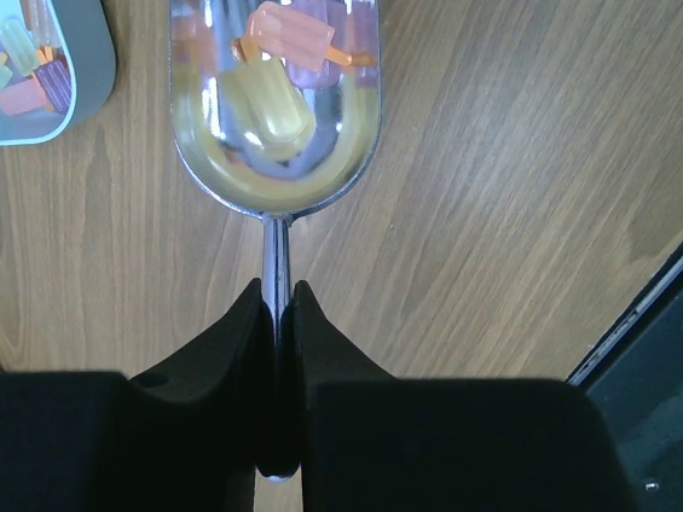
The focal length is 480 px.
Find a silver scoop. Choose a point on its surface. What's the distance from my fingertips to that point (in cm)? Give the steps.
Where the fingertips would meet: pixel (279, 287), depth ~ 14.9 cm
Silver scoop: pixel (273, 146), depth ~ 13.2 cm
Forward = object depth - fingertip depth = 13.2 - 14.9 = -1.7 cm
Right of the fingertips ~ -0.1 cm
Down from the fingertips ~ -4.1 cm
Straight-line distance = sqrt(forward**2 + right**2 + down**2) = sqrt((-1.7)**2 + (-0.1)**2 + (-4.1)**2) = 4.4 cm
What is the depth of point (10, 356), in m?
0.41
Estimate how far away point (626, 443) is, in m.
0.31
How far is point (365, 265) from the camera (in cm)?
28.2
